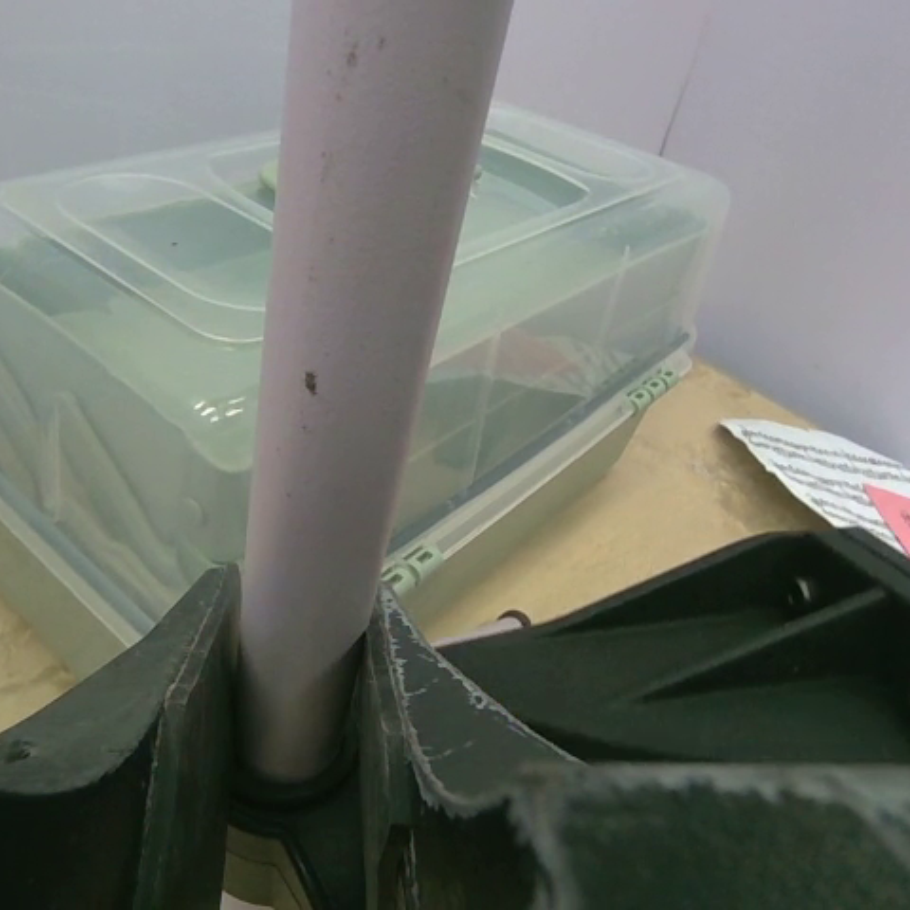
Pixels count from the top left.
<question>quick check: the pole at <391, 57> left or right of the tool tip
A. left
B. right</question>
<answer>B</answer>
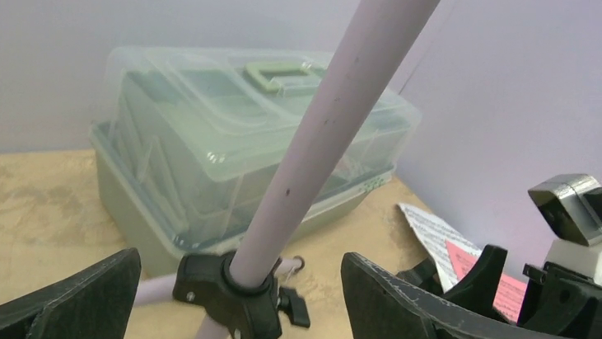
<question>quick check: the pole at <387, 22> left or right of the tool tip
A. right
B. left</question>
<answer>A</answer>
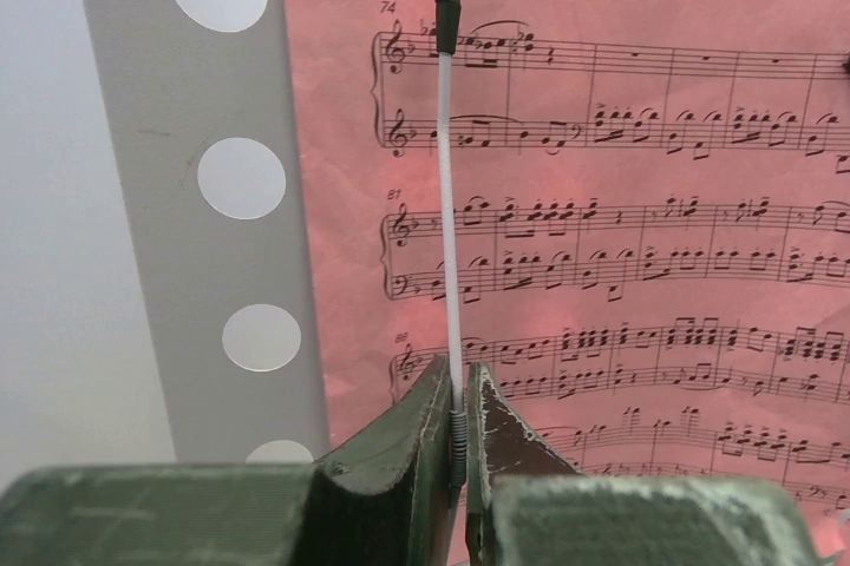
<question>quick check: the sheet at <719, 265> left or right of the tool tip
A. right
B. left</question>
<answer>A</answer>
